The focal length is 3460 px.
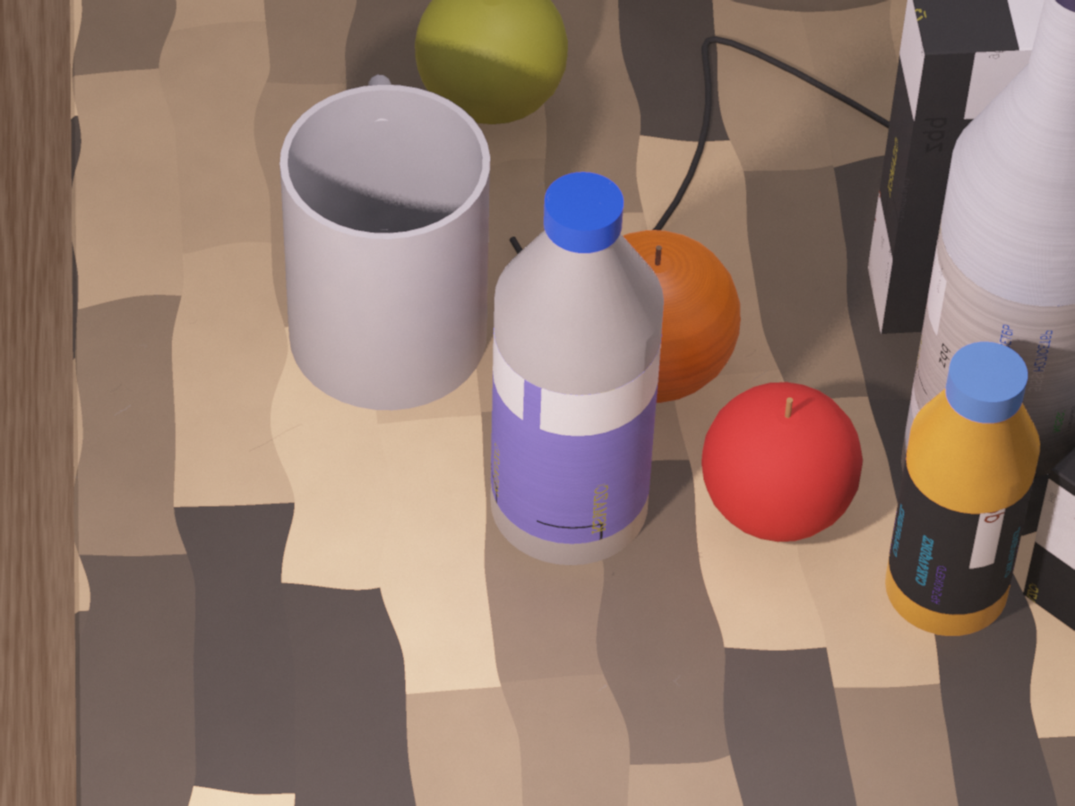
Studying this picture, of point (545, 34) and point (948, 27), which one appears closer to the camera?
point (948, 27)

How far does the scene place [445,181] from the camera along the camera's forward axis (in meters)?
1.484

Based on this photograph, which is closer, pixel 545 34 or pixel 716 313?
pixel 716 313

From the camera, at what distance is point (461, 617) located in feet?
4.654

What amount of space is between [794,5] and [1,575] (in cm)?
86.4

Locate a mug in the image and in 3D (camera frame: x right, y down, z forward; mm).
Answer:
(380, 287), at (-65, -48, 1423)

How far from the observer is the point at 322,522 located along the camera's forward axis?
1.447m

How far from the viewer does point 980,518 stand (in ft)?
4.448

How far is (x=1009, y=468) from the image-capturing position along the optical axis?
1341 millimetres

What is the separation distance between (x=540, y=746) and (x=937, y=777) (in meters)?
0.158

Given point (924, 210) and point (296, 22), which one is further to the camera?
point (296, 22)

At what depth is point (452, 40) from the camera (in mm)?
1549

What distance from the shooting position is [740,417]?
55.71 inches

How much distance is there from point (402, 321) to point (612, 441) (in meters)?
0.118

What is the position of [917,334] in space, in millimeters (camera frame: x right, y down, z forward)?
(167, -30, 1519)

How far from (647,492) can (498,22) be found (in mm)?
243

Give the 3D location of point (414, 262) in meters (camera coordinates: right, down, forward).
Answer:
(-0.050, -0.057, 1.414)

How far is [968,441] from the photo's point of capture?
4.376ft
